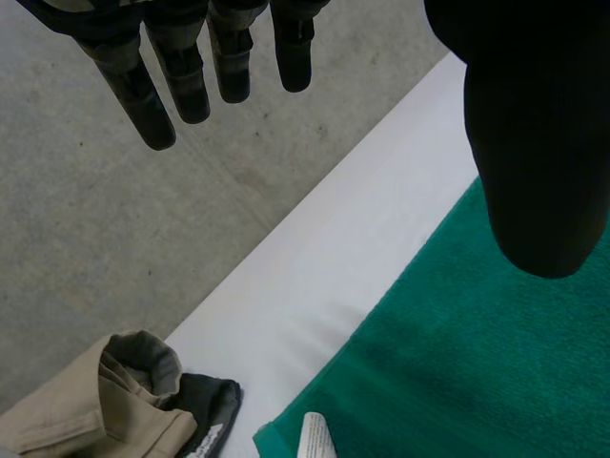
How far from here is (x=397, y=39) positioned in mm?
821

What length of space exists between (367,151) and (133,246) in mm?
444

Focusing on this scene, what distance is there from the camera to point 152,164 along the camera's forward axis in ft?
2.030

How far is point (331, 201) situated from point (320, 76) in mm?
290

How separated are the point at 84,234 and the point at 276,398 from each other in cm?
43.6

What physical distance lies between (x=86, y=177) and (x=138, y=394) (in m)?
0.374

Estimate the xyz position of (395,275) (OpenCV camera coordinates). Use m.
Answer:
(0.083, 0.040, 0.348)

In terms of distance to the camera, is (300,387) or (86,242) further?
(86,242)

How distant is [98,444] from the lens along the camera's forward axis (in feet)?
1.038

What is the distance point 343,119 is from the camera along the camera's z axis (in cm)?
77.3

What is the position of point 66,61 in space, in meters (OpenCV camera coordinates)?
(-0.360, -0.257, 0.557)

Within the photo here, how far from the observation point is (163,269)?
0.637 metres

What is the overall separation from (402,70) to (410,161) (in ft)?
1.342

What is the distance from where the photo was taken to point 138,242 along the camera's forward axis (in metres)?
0.617

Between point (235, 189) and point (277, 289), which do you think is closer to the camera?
point (277, 289)

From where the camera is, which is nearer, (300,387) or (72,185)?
(300,387)

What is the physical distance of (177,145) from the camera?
63.4 centimetres

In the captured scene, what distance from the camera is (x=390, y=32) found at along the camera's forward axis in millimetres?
811

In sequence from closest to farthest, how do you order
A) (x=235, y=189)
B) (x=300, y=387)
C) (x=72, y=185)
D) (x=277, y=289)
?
1. (x=300, y=387)
2. (x=277, y=289)
3. (x=72, y=185)
4. (x=235, y=189)

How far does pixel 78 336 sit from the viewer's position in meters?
0.587

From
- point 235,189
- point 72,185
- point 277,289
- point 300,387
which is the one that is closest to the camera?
point 300,387

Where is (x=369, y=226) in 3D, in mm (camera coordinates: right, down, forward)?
(77, -7, 455)

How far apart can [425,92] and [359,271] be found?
51.2 centimetres
